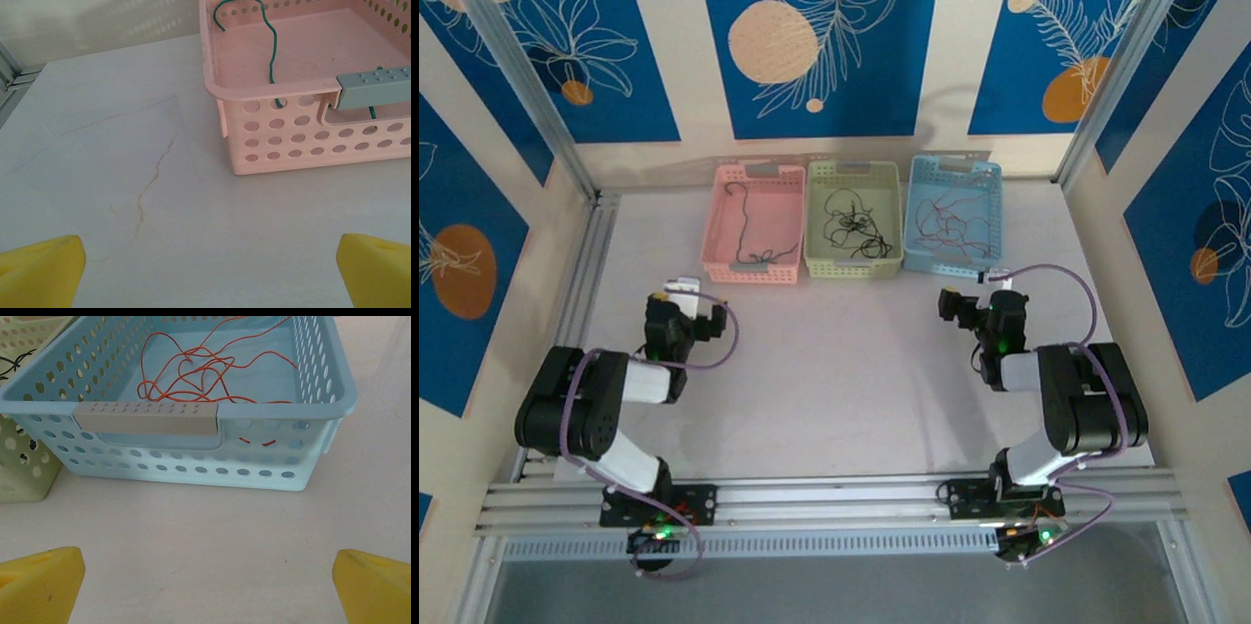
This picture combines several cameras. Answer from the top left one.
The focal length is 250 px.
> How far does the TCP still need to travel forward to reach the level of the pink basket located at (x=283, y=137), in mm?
76 mm
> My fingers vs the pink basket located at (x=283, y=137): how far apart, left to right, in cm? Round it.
5 cm to the right
